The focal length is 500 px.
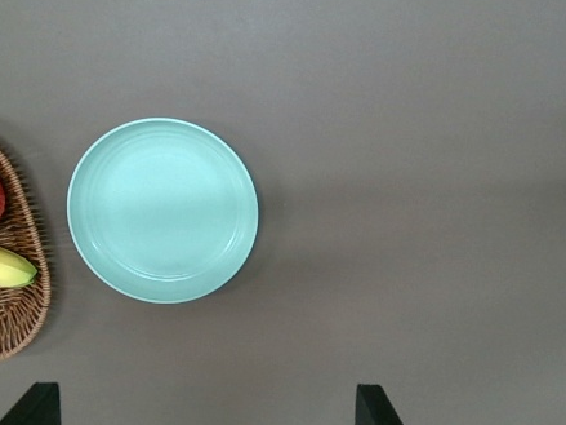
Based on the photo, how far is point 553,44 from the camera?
0.522 meters

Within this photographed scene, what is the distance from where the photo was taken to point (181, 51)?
1.623 ft

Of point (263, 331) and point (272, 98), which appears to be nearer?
point (272, 98)

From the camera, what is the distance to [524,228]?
568mm

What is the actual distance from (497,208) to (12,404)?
60.5cm

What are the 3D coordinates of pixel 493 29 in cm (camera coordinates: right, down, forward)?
(20.9, -18.4, 51.4)

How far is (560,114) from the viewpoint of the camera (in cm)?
54.0

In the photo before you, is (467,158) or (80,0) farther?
(467,158)

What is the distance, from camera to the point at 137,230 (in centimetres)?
53.1

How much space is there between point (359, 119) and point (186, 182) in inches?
7.56

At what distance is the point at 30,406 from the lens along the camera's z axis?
127mm

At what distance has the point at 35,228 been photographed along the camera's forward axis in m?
0.493

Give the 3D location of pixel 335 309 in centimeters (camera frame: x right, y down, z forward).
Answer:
(5.9, 10.9, 57.5)

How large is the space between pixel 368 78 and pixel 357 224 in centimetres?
15.4

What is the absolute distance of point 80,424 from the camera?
0.589 m

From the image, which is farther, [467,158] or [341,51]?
[467,158]

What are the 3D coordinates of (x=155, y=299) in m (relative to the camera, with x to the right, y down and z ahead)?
(-0.139, 0.094, 0.534)

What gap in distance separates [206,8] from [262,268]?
0.278 m

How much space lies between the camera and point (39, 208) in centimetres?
52.2

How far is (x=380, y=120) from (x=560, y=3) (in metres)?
0.206

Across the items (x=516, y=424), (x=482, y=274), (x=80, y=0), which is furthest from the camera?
(x=516, y=424)

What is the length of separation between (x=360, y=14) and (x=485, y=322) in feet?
1.209

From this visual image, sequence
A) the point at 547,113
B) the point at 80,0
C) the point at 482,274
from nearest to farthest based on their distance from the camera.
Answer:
the point at 80,0, the point at 547,113, the point at 482,274
